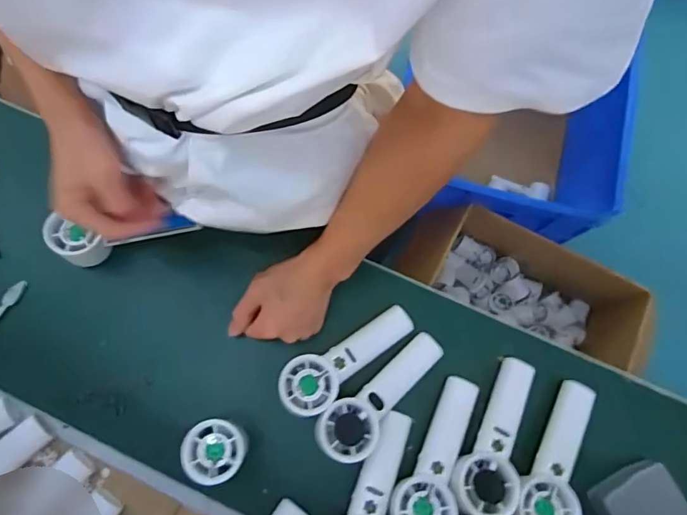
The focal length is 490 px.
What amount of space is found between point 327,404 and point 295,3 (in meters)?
0.371

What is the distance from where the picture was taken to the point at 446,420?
0.514 metres

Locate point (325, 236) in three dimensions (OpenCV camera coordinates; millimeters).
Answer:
(-18, -22, 490)

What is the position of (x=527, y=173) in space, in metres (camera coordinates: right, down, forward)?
(0.549, -0.252, 1.440)

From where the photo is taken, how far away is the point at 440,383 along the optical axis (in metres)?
0.533

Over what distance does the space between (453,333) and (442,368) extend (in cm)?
4.2

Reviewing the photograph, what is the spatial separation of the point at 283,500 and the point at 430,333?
0.227 meters

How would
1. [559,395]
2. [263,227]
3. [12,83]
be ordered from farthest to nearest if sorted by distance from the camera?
[12,83], [559,395], [263,227]

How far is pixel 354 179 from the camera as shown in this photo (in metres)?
0.442

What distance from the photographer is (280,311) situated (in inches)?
20.09

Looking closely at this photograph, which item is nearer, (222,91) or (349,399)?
(222,91)

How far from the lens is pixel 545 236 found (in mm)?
1072

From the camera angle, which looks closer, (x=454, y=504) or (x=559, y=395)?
(x=454, y=504)

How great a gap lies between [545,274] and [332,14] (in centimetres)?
108.5

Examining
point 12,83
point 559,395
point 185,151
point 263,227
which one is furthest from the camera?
point 12,83

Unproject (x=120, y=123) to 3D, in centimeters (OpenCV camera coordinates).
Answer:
(-18.4, -11.2, 39.8)

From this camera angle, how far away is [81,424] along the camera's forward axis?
53.8 cm

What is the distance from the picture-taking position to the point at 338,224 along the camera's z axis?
0.473 m

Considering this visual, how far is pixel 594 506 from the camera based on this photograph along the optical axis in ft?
1.670

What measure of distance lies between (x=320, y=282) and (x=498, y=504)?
26.8cm

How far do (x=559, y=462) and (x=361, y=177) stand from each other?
0.342m

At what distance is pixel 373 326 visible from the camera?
540 millimetres

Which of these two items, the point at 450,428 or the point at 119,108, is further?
the point at 450,428
